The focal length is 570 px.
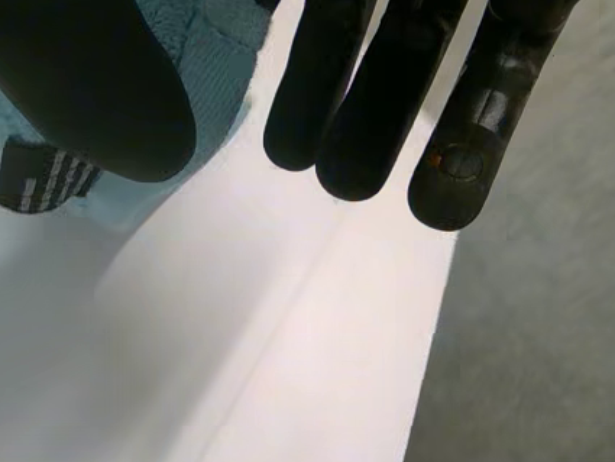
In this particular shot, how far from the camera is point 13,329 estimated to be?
247 millimetres

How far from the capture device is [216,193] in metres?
0.384

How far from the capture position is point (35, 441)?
0.768 feet

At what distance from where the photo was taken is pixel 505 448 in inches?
40.36

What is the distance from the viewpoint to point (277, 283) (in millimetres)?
386

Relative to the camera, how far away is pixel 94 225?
303 mm

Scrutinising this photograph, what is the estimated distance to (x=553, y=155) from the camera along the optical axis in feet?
2.431

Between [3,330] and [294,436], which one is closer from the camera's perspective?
[3,330]

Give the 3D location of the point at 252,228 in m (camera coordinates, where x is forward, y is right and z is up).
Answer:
(0.393, -0.038, 0.002)

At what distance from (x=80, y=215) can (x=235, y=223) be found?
0.112m

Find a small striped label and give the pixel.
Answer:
(42, 177)

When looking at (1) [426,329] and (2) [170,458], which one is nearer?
(2) [170,458]

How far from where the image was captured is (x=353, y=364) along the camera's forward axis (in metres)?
0.410

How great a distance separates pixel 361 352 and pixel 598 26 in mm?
485

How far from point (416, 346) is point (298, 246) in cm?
14.0

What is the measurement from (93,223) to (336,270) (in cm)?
19.9

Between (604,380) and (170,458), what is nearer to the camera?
(170,458)

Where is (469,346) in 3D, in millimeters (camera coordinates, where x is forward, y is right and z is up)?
(941, 259, -186)
